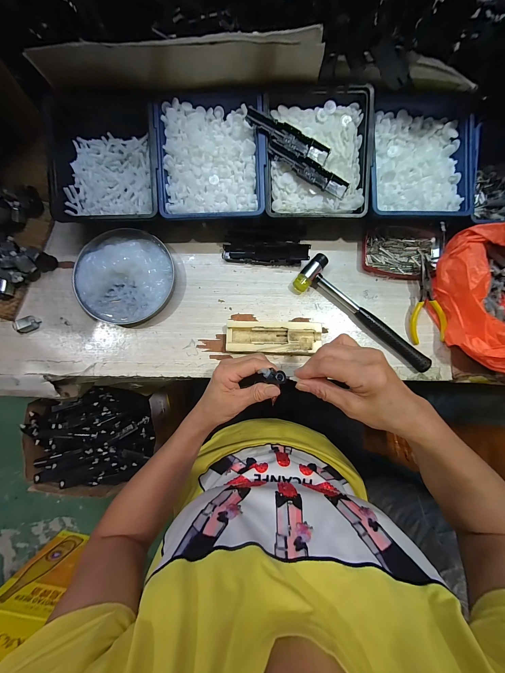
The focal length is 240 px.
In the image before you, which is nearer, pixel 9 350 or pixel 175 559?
pixel 175 559

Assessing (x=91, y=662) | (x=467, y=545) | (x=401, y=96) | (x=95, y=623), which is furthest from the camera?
(x=401, y=96)

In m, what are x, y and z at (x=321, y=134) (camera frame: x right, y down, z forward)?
(0.095, -0.277, 0.331)

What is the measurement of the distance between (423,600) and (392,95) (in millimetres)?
547

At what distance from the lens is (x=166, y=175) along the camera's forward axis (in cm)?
33.3

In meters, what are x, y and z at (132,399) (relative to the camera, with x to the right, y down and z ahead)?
(-0.305, 0.159, 0.613)

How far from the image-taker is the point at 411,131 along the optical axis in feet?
1.156

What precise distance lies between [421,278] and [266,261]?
0.235 m

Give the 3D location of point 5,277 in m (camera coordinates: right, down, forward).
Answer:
(-0.347, -0.083, 0.341)

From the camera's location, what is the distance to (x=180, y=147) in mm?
330

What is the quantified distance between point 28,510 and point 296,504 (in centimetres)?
130.0

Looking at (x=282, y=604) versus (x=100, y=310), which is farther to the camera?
(x=100, y=310)

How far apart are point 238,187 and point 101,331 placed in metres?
0.290

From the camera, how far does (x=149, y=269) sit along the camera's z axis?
13.93 inches

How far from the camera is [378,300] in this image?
37.8cm

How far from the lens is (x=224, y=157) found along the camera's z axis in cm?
33.4

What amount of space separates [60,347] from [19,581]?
0.930 metres

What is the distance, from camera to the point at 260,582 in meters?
0.180

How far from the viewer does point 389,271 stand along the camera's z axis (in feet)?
1.238

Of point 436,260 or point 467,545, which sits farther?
point 436,260

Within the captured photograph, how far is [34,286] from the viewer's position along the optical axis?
371 millimetres

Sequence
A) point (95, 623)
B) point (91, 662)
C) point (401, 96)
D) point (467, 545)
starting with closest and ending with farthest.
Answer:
point (91, 662) < point (95, 623) < point (467, 545) < point (401, 96)

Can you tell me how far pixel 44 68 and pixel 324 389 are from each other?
0.503 m
